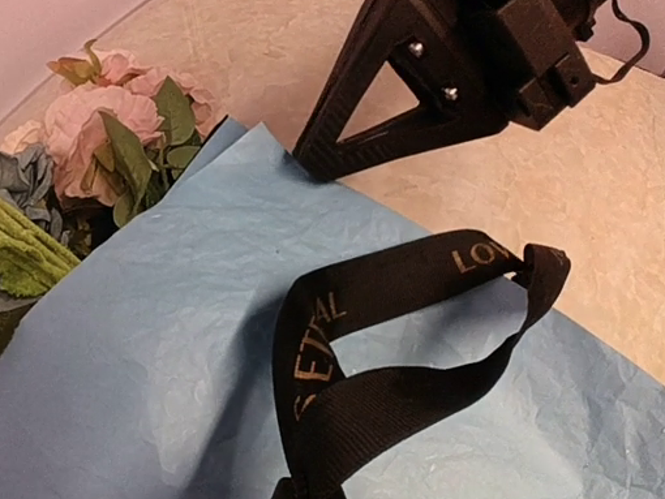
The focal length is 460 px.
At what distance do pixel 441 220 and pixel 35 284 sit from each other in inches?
9.08

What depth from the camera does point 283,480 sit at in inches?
3.41

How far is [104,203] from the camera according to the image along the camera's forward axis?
0.233 m

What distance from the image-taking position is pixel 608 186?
12.26 inches

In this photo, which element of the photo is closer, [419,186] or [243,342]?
[243,342]

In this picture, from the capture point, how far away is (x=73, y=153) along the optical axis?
0.210 meters

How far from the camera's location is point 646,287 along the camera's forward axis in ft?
0.840

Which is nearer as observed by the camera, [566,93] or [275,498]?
[275,498]

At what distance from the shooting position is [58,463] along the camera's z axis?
0.358ft

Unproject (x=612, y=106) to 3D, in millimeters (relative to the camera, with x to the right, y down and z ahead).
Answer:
(276, -142, 383)

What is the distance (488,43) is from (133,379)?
15.8 cm

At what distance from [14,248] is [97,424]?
8.1cm

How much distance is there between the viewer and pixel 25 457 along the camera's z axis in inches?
4.22

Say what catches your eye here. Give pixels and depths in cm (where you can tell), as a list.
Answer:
- paper (144, 383): 12.3 cm
- ribbon (404, 280)

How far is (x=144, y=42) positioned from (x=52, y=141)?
30.3 cm

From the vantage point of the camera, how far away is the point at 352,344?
0.499ft

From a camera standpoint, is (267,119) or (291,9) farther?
(291,9)

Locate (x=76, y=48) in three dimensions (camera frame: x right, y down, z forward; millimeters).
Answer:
(-311, -253, 471)
